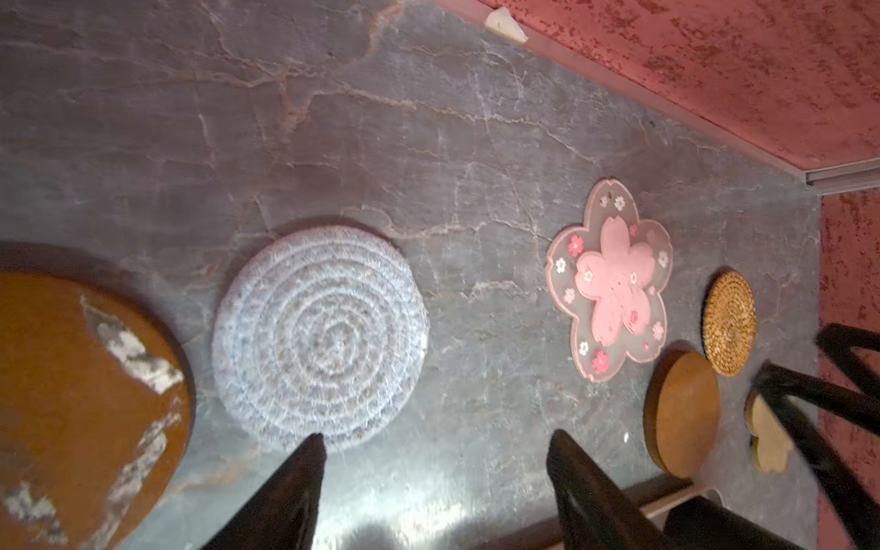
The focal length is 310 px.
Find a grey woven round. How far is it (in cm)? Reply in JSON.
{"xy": [321, 338], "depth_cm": 15.7}
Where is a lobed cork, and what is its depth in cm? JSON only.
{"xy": [766, 437], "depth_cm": 37.1}
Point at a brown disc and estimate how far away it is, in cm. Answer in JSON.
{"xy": [72, 405], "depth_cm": 11.3}
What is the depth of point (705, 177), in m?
0.329
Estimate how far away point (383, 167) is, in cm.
17.7
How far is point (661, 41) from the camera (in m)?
0.255
